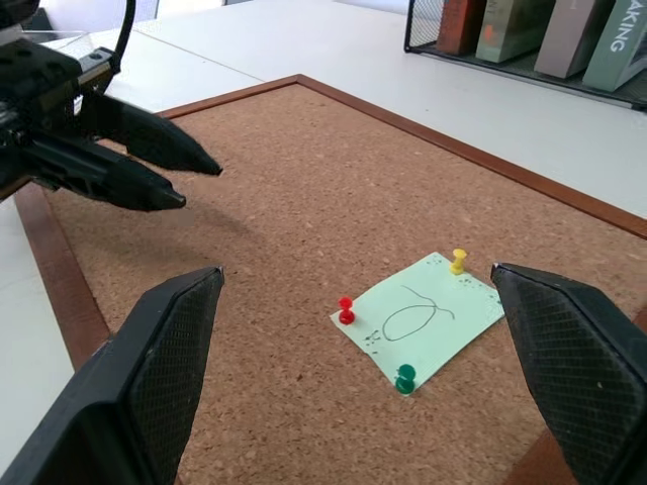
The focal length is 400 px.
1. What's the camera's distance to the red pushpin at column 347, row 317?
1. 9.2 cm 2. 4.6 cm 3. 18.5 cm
3.
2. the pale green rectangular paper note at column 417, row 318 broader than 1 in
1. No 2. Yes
2.
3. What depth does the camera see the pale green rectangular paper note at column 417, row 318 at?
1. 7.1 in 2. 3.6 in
1.
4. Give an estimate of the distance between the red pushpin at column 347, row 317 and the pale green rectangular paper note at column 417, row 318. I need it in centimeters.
3.2 cm
